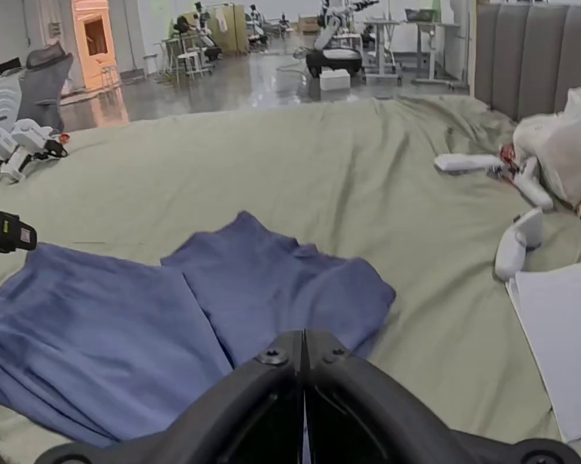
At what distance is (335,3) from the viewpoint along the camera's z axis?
10.841ft

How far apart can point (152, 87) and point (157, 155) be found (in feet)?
17.186

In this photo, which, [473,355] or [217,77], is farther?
[217,77]

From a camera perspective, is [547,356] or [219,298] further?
[219,298]

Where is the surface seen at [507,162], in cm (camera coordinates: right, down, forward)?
(44.5, -13.3, 57.5)

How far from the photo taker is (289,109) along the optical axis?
1041mm

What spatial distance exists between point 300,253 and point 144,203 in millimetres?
353

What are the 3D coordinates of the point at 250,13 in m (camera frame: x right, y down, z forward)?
(-0.930, -4.647, 6.035)

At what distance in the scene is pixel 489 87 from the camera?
858 millimetres

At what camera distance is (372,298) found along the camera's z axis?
1.138ft

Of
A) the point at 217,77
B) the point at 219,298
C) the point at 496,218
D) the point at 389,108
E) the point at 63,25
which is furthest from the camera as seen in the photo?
the point at 63,25

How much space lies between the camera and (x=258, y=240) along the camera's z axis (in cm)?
45.9

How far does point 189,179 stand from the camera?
668mm

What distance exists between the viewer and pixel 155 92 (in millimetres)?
4597

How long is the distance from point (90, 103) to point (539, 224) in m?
6.352

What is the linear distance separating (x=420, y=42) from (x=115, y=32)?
6.132 metres

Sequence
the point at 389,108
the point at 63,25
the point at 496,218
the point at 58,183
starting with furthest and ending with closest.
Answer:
the point at 63,25
the point at 389,108
the point at 58,183
the point at 496,218

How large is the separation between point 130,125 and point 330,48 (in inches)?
135.32

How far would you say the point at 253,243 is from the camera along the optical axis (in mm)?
453

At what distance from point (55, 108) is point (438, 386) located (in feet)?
7.485

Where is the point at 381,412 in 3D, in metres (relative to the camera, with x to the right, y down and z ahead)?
(0.019, 0.041, 0.066)

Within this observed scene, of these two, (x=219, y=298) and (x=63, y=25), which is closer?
(x=219, y=298)

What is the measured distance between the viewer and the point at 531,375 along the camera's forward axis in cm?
24.9
